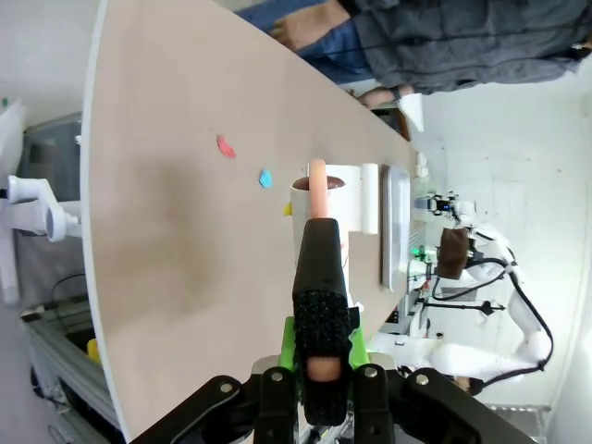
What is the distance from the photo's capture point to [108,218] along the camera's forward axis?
0.732ft

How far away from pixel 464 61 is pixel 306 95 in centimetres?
44.3

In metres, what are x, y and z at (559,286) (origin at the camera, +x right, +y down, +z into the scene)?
(2.920, 0.660, 2.884)

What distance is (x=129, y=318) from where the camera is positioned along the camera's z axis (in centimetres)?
23.9

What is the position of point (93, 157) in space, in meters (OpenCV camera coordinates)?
(-0.146, -0.050, 0.208)

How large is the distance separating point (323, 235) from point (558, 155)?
3954 millimetres

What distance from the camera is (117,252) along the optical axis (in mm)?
230

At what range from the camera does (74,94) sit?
2.874ft

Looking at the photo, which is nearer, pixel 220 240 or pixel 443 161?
pixel 220 240

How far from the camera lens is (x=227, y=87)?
0.331 m

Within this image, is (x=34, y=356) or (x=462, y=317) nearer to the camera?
(x=34, y=356)

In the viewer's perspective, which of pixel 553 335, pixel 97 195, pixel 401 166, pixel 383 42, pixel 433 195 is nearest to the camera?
pixel 97 195

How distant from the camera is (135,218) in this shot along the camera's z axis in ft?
0.804

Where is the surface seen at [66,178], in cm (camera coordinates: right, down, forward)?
(-51.1, -10.6, 61.9)

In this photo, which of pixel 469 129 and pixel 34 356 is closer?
pixel 34 356

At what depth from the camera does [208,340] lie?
12.60 inches

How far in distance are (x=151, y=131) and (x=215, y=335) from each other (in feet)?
0.683

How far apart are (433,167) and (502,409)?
3.187 metres

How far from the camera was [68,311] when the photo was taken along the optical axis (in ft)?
2.653

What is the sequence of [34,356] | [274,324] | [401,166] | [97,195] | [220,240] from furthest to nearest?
[401,166]
[34,356]
[274,324]
[220,240]
[97,195]

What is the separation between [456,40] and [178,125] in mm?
640

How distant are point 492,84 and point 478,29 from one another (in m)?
3.352

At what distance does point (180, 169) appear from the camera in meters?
0.285
